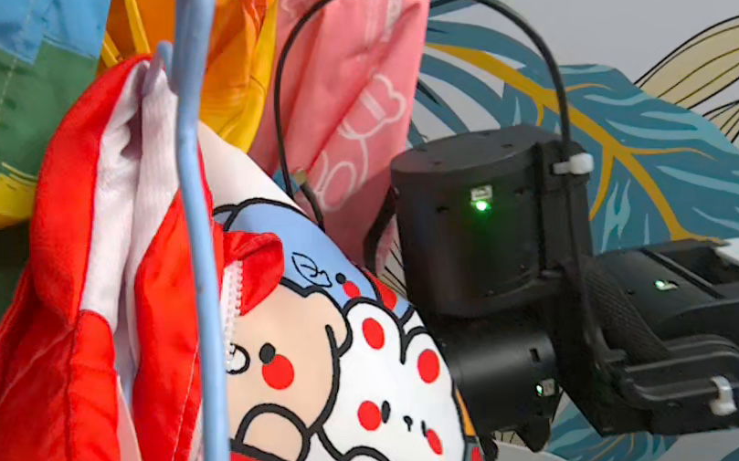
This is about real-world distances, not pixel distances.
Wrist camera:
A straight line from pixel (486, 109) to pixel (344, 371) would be 55.5 cm long.
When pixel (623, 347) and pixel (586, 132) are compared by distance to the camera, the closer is pixel (623, 347).
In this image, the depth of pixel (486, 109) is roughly 71.8 cm.
